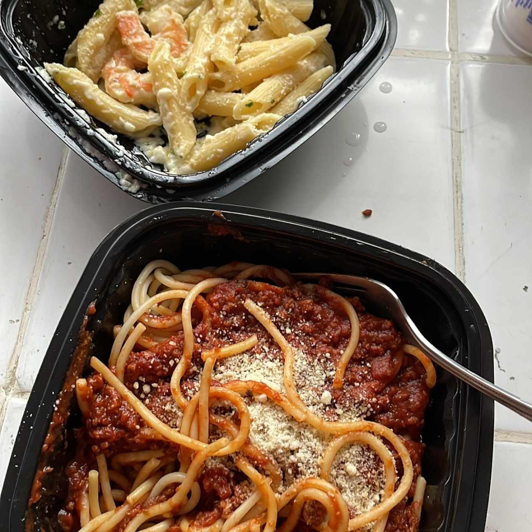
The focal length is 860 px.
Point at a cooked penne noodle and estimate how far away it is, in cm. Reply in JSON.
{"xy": [102, 101], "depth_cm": 35.4}
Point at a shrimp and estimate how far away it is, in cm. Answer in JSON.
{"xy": [158, 30], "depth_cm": 37.8}
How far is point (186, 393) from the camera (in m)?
0.309
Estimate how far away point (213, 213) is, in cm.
31.1
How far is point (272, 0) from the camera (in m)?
0.376
